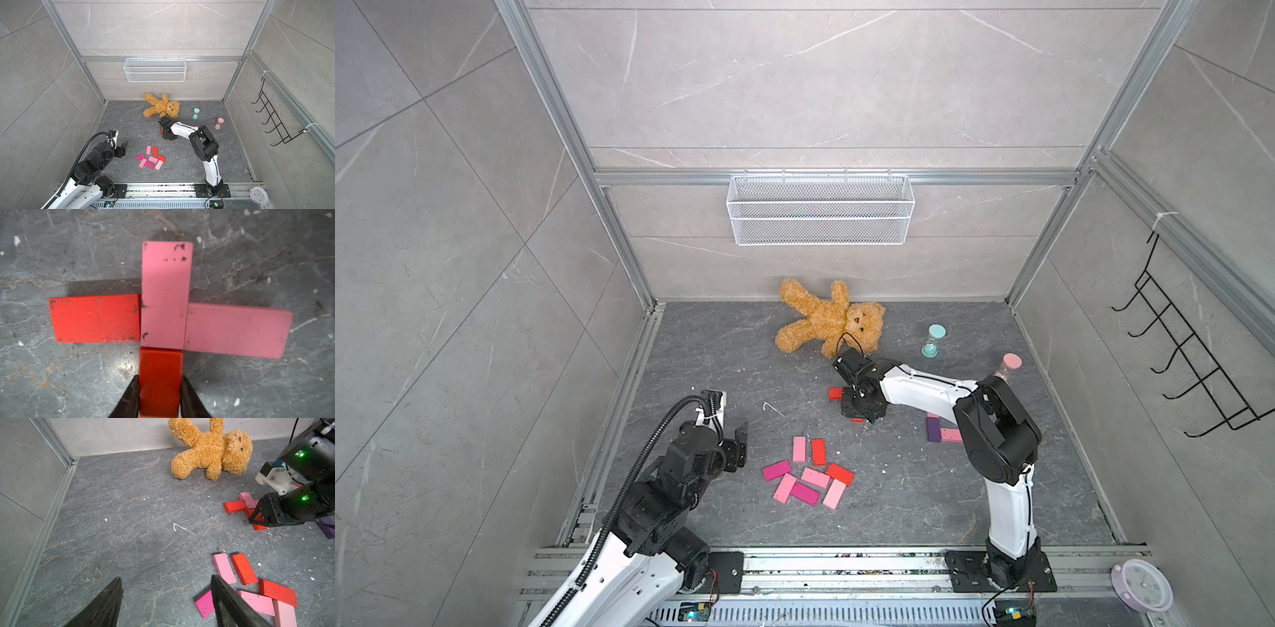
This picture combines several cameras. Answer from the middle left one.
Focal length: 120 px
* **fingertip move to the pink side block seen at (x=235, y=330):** Right 4.6 centimeters, up 4.6 centimeters, back 0.1 centimeters.
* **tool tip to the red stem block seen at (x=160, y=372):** 2.3 centimeters.
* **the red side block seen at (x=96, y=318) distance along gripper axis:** 0.6 centimeters.
